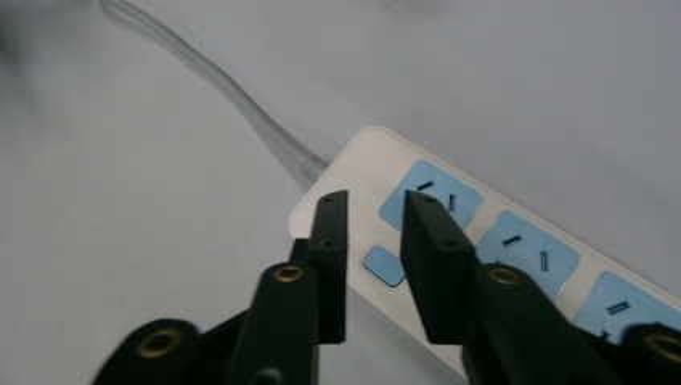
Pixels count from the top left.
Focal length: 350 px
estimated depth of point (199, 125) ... 228 millimeters
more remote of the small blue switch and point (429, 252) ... the small blue switch
